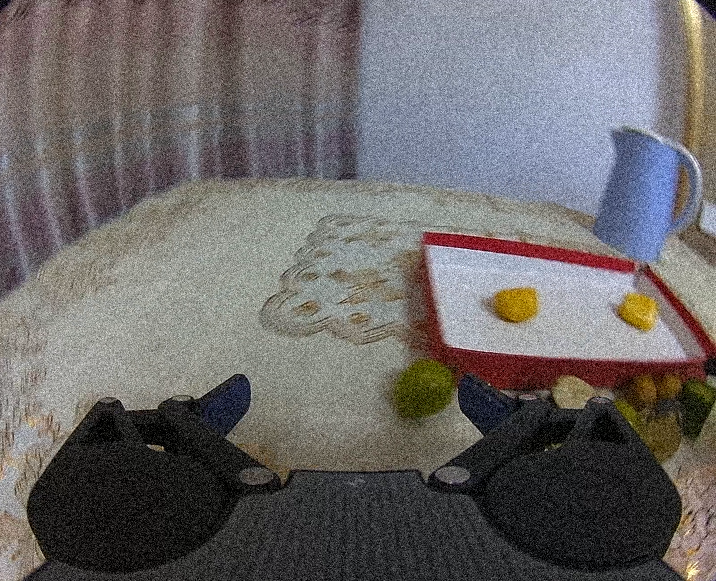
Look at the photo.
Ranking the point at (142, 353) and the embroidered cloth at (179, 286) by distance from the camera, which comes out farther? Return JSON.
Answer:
{"result": "embroidered cloth at (179, 286)"}
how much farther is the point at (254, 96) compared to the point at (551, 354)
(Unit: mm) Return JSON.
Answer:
{"result_mm": 614}
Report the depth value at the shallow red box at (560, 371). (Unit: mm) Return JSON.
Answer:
{"result_mm": 194}
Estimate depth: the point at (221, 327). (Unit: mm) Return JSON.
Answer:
{"result_mm": 257}
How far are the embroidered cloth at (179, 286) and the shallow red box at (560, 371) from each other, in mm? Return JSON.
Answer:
{"result_mm": 342}
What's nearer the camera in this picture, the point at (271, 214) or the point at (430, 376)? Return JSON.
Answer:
{"result": "point at (430, 376)"}
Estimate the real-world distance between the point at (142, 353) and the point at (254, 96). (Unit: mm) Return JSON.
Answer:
{"result_mm": 915}
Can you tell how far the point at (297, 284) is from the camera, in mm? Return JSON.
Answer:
{"result_mm": 317}
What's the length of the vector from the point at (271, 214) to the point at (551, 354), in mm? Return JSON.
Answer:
{"result_mm": 419}
